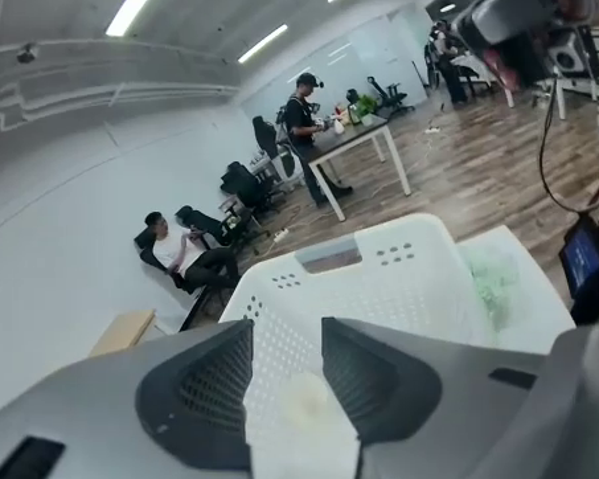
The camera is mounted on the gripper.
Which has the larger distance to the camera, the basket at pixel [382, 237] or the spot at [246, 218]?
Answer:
The spot at [246, 218].
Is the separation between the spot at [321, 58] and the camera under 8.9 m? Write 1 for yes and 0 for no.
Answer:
1
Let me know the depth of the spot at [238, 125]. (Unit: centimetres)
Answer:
~457.8 cm.
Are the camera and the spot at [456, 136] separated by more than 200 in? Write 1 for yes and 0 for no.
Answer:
0
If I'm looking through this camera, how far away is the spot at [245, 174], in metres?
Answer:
~3.469 m.
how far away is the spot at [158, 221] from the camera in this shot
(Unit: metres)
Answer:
~1.743 m.
